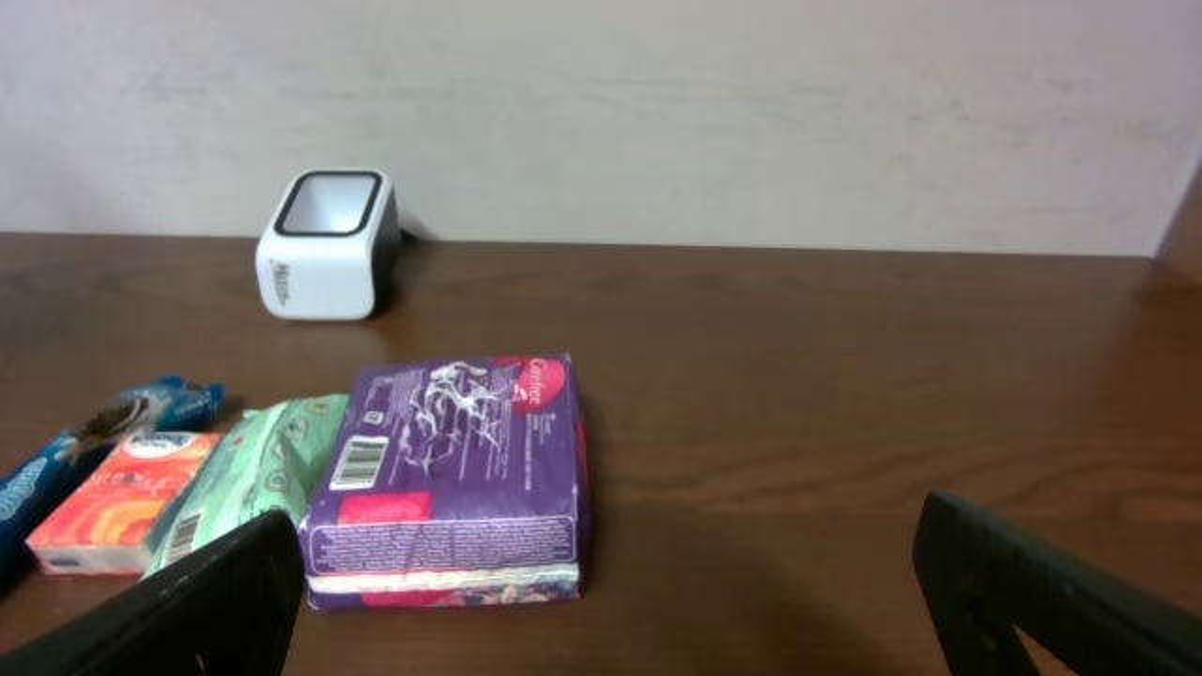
Question: In the frame, is the purple pack at <444, 524> to the right or to the left of the orange Kleenex tissue pack at <98, 537>? Return JSON.
Answer: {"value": "right"}

Question: Is the purple pack at <444, 524> wider than 9 cm in width? Return JSON.
Answer: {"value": true}

